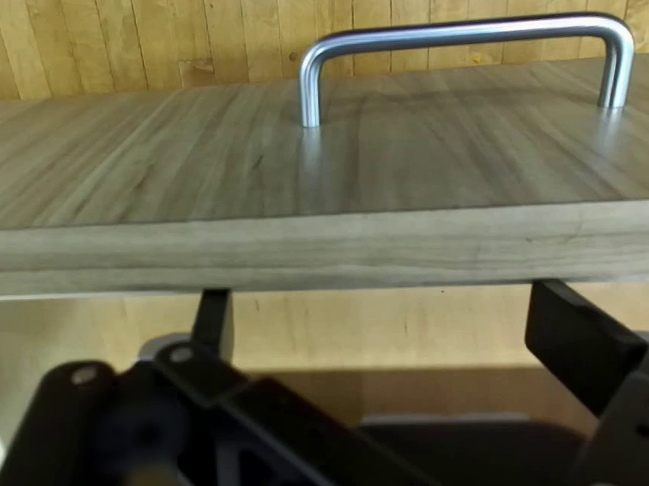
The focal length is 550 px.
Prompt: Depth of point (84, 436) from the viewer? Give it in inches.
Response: 3.5 inches.

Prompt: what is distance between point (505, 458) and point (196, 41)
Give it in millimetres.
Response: 870 millimetres.

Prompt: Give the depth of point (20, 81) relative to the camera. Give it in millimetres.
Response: 884 millimetres.

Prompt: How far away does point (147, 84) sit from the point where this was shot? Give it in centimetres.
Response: 88.7 centimetres.

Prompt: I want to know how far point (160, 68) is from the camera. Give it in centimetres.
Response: 87.3 centimetres.

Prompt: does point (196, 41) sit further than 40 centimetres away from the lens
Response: Yes.

